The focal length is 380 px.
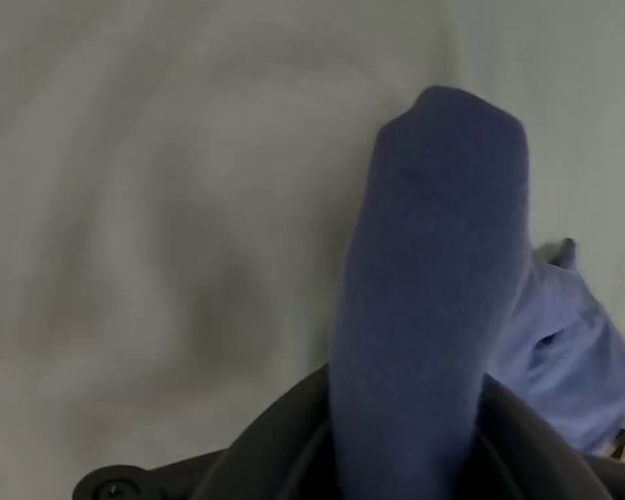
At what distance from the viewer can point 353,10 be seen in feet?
0.374

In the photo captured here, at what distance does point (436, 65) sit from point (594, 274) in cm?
20.4

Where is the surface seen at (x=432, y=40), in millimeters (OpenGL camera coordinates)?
(45, 83, -128)

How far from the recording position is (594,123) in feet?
0.602

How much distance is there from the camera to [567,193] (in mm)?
184

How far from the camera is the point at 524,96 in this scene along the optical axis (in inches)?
6.05

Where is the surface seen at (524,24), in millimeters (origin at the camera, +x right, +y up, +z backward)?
(103, 113, -144)

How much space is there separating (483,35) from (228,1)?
11.2 centimetres

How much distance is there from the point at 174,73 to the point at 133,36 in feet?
0.059

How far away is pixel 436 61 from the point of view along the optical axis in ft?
0.429

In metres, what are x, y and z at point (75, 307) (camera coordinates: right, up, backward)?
(-0.078, -0.021, -0.110)

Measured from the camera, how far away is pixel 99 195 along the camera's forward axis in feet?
0.344

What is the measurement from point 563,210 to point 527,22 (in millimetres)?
111

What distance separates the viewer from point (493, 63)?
0.141 metres

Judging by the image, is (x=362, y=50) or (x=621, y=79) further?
(x=621, y=79)

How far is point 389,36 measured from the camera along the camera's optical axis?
0.398ft

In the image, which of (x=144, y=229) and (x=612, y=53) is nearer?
(x=144, y=229)

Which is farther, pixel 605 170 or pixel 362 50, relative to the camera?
pixel 605 170

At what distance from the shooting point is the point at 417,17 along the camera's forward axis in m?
0.123

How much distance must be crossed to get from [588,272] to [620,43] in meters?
0.181

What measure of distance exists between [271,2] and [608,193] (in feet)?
0.827

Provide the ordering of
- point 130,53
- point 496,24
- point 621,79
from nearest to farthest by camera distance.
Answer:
point 130,53
point 496,24
point 621,79

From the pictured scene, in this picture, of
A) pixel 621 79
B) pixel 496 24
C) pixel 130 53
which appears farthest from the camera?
pixel 621 79
